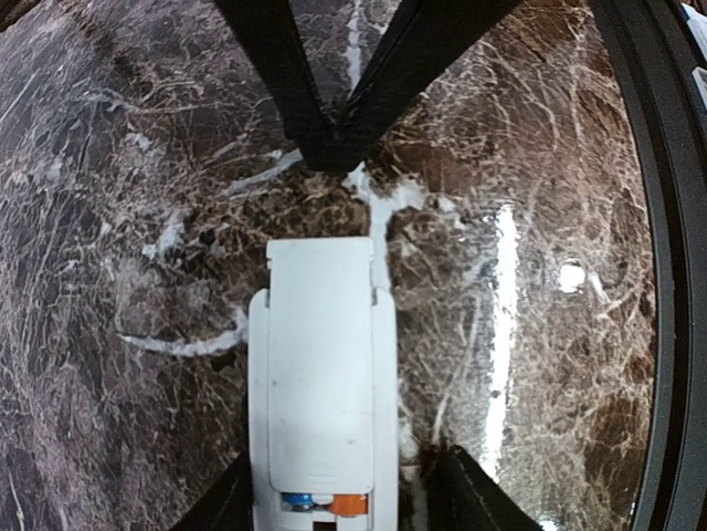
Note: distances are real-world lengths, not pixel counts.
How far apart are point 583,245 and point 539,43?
9.0cm

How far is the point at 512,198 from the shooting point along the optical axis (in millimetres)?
112

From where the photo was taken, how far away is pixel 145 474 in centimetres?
10.0

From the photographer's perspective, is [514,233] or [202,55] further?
[202,55]

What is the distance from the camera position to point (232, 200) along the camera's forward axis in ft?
0.393

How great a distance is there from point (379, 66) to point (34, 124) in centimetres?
18.4

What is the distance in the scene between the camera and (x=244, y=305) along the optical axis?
111 mm

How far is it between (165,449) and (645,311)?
0.164 m

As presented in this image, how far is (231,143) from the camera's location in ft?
0.412

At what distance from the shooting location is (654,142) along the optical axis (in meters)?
0.112

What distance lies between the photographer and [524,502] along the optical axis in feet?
0.294

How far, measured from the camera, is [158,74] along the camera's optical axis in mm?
139

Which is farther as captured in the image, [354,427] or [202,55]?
[202,55]

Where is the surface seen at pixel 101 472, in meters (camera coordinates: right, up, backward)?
(-0.086, -0.073, -0.101)

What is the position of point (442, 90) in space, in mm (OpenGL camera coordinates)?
(35, 64, -124)

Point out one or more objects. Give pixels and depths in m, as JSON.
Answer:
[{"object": "orange-red battery", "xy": [349, 503], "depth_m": 0.076}, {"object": "blue battery", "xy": [294, 502], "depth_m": 0.077}, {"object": "white remote control", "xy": [320, 376], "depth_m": 0.082}]

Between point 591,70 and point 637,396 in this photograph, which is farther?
point 591,70

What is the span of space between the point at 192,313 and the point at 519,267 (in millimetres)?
102
